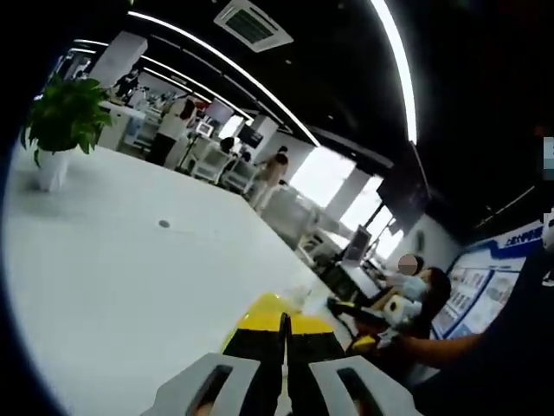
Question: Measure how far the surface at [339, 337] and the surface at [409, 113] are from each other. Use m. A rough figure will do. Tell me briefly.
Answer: Around 2.09 m, point to point.

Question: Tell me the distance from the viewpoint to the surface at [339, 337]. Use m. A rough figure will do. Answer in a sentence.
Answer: Its depth is about 0.53 m.

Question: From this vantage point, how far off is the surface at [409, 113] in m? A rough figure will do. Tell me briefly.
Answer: Close to 1.33 m.

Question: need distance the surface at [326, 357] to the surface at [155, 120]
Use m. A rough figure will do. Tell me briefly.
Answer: Estimated: 3.26 m.

